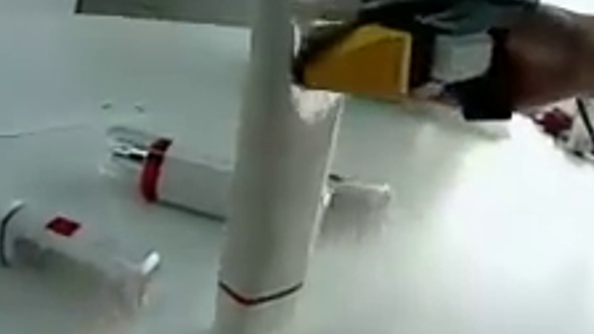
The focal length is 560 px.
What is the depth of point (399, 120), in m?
0.851
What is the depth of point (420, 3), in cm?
27.1
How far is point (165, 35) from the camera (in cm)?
106.0
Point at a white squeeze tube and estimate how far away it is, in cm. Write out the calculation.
Position in the image: (287, 125)
Opposite edges: (236, 142), (330, 155)
Size in pixels = sqrt((330 - 236)^2 + (155 - 142)^2) = 95 px
True size ≈ 4.0 cm
Depth = focal length * true size / size in pixels = 560 * 4.0 / 95 = 23.6 cm
